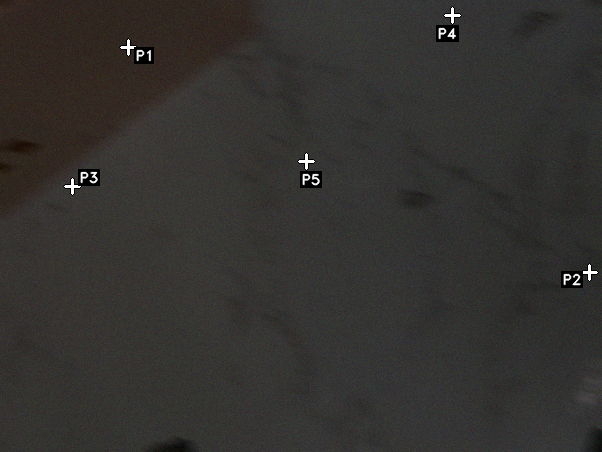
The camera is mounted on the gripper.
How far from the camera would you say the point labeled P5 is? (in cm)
30.3 cm

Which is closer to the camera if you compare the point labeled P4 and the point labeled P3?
the point labeled P4

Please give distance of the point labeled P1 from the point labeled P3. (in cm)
7.6 cm

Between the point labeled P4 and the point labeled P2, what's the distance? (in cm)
8.9 cm

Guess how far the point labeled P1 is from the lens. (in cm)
28.3 cm

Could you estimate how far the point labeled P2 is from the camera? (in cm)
26.4 cm

